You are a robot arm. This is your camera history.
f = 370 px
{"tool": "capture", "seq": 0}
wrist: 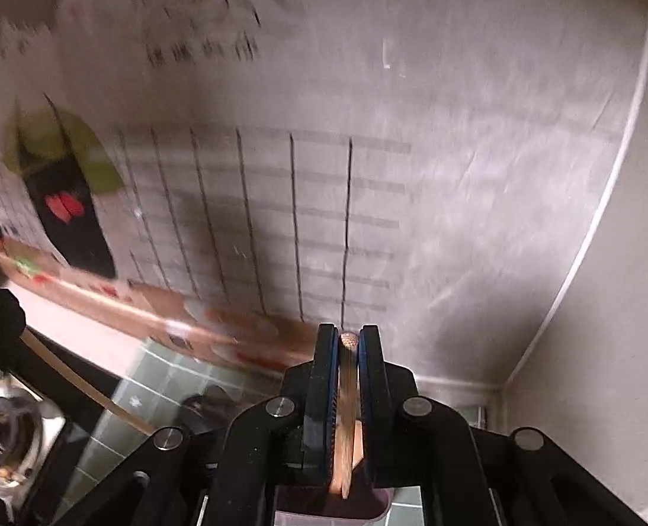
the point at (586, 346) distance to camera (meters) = 0.20
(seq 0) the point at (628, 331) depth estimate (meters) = 0.15
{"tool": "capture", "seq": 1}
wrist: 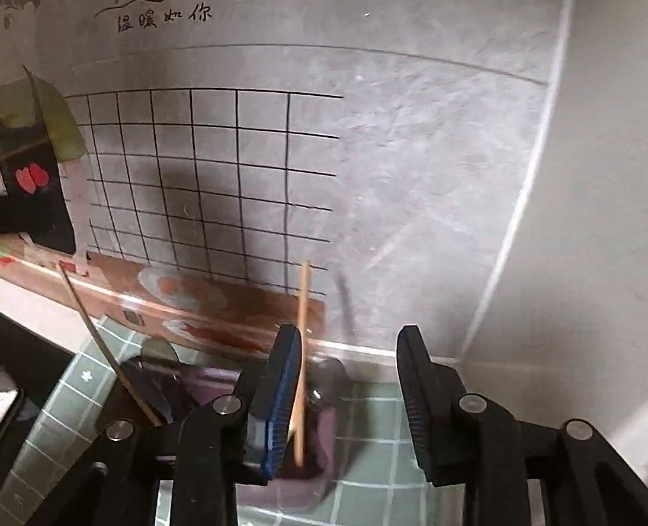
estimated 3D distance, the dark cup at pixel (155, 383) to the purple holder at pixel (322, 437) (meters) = 0.15
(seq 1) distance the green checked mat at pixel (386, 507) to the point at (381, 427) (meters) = 0.09
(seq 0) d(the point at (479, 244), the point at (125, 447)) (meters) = 0.44
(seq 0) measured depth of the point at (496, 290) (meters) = 0.27
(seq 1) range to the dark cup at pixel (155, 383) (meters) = 0.28
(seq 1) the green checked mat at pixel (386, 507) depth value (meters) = 0.28
